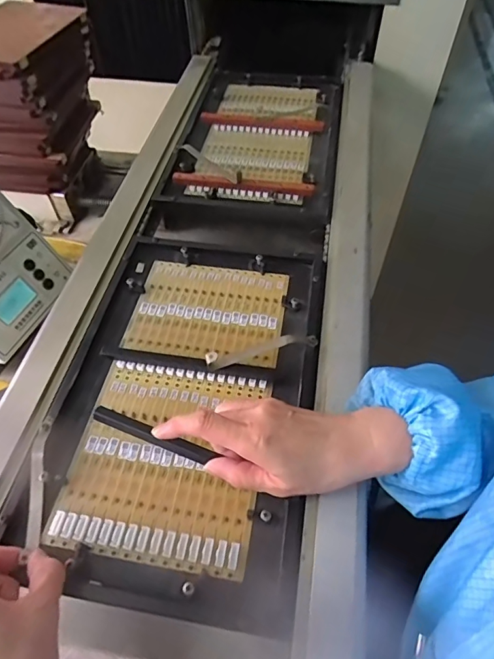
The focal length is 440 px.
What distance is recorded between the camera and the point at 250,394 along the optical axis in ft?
1.370

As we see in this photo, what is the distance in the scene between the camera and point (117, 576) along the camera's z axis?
1.067 ft

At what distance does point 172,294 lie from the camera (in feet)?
1.605

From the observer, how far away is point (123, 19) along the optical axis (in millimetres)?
846

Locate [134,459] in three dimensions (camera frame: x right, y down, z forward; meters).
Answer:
(-0.097, 0.112, 0.380)

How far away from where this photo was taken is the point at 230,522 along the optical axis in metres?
0.347

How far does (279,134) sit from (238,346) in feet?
1.298

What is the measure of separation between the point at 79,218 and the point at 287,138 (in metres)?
0.359

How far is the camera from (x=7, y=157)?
63.4cm

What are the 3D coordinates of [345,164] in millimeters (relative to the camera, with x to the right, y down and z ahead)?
(142, -236, 632)

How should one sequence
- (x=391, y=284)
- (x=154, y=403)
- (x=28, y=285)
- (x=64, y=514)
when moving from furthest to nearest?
(x=391, y=284) → (x=28, y=285) → (x=154, y=403) → (x=64, y=514)

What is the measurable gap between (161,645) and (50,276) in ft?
1.405

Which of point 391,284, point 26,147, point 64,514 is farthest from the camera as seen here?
point 391,284

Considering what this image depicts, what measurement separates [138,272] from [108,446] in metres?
0.211

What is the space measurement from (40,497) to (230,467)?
160 mm

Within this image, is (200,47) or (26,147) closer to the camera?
(26,147)

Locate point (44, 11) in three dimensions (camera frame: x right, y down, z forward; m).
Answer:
(-0.288, -0.452, 0.628)

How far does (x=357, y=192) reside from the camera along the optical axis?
59.3 centimetres

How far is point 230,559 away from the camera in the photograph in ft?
1.085

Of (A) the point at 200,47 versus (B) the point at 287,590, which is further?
(A) the point at 200,47

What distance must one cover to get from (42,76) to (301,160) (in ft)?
1.282

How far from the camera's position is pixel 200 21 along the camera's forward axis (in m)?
0.822

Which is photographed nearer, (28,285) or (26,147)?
(28,285)
